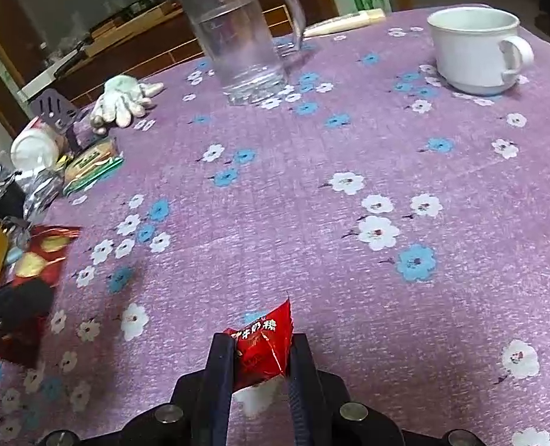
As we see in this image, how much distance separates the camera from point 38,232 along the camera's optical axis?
17.6 cm

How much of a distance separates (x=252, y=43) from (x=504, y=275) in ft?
1.085

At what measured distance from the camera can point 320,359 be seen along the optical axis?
157 millimetres

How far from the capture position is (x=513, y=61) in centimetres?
22.3

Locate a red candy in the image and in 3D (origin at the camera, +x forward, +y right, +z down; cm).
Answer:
(262, 346), at (10.9, -0.4, 3.9)

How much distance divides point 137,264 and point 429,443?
0.233m

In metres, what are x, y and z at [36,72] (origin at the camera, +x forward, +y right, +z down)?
(1.243, -1.032, -0.694)

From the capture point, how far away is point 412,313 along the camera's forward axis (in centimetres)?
15.8

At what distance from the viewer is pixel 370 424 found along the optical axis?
0.225 feet

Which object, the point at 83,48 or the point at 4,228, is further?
the point at 83,48

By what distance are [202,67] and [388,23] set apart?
0.959ft

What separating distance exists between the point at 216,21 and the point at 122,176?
0.646 ft

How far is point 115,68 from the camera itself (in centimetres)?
111.3

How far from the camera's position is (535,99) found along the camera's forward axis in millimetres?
235

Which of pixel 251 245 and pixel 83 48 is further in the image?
pixel 83 48

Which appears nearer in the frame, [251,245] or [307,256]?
[307,256]

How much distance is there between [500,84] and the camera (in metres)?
0.248

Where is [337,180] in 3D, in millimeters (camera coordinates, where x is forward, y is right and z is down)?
(246, 43, -29)
